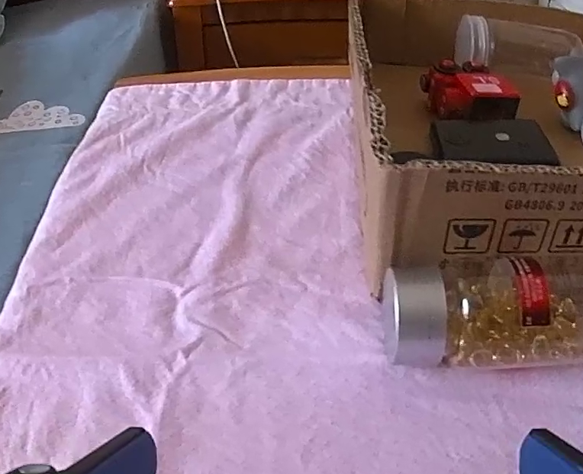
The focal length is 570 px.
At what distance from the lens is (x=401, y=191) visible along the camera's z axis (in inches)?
8.33

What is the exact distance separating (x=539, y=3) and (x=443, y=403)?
1.30 m

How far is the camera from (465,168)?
20.4cm

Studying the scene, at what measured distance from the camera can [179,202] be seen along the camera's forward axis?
1.061ft

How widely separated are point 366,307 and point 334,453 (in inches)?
2.95

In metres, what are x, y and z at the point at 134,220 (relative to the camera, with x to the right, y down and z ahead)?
(-0.088, -0.011, 0.314)

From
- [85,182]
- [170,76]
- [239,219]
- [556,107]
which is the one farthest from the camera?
[170,76]

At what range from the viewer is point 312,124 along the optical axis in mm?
382

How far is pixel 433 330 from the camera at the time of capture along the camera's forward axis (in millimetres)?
203

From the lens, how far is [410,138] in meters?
0.34

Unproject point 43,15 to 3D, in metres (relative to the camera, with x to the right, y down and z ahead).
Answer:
(-0.433, -0.392, 0.875)

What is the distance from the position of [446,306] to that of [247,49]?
2.600ft

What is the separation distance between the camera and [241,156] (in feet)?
1.16

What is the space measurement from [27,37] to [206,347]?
0.77 meters

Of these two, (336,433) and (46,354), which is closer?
(336,433)

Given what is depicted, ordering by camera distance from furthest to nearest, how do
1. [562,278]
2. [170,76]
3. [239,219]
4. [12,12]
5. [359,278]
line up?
[12,12] → [170,76] → [239,219] → [359,278] → [562,278]

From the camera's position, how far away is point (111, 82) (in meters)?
0.68

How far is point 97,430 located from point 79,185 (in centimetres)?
17.7

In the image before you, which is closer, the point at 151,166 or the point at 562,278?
the point at 562,278

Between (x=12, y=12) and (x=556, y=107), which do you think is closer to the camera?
(x=556, y=107)

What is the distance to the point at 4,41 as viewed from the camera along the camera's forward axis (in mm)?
798

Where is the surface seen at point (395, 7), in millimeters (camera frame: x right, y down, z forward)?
(74, -172, 396)
